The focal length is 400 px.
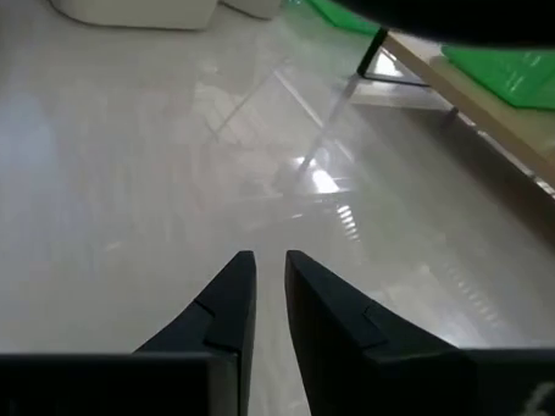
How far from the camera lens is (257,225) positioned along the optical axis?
193 millimetres

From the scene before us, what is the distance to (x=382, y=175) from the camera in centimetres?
27.5

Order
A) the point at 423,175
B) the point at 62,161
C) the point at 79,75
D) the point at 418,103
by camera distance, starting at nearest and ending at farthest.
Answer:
the point at 62,161 → the point at 79,75 → the point at 423,175 → the point at 418,103

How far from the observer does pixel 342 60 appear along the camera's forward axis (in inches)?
16.14

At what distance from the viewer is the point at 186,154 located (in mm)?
208

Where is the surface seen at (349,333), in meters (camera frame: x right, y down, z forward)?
(0.012, 0.021, 0.067)

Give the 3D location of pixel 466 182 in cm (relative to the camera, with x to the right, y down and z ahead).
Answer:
(14.3, -2.0, 31.7)

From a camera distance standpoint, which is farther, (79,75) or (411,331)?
(79,75)

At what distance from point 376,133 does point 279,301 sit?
19.3cm

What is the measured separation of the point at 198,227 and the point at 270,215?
0.04 metres

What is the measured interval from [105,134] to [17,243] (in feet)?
0.25

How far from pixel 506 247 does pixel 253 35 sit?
0.27 metres

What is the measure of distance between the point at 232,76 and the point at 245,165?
10.1cm

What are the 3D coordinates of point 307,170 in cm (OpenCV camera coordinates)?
(1.8, -2.3, 24.3)

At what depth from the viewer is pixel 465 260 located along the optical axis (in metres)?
0.24

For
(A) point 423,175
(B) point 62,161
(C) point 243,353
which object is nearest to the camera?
(C) point 243,353

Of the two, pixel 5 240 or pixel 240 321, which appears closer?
pixel 240 321

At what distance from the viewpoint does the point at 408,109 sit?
1.247 ft

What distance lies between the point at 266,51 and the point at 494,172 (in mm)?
220

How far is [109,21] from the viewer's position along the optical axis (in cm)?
26.7

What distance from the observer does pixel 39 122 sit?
18.1cm

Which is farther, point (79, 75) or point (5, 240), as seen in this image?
point (79, 75)

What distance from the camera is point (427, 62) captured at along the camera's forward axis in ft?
1.12
